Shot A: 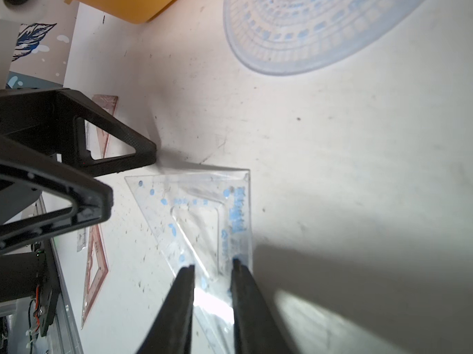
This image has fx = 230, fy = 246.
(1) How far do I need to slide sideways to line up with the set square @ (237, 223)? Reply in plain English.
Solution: Relative to the jaws, the side-to-side position of the set square @ (237, 223) is 12 mm to the right.
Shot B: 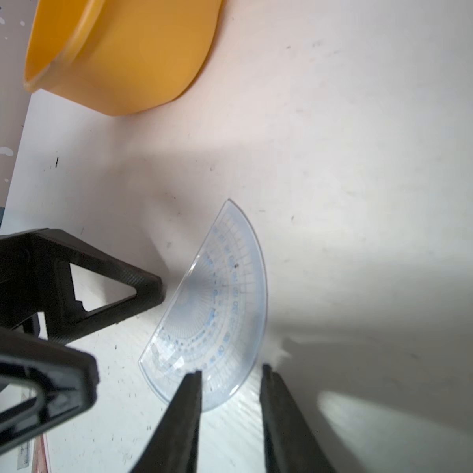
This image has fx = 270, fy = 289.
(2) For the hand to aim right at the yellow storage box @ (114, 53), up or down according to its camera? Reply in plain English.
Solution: To aim directly at the yellow storage box @ (114, 53), the end effector must shift, in its own camera frame, up.
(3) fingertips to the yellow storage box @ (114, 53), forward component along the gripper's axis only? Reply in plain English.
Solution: Along the gripper's pointing direction, the yellow storage box @ (114, 53) lies ahead of the fingertips by 88 mm.
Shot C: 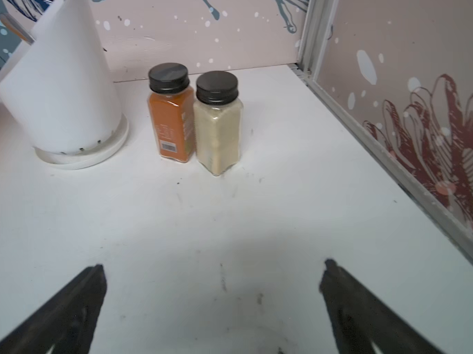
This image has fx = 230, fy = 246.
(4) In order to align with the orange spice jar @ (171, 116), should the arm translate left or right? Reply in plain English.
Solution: From the hand's current position, the orange spice jar @ (171, 116) is to the left.
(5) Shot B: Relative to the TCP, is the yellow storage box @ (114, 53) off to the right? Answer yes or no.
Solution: no
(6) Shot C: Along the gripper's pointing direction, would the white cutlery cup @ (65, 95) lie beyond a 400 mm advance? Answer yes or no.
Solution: no
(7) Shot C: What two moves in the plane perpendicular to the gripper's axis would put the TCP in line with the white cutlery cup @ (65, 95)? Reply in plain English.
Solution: Lining the jaws up with the white cutlery cup @ (65, 95) requires a translation of 157 mm to the left and 23 mm up.
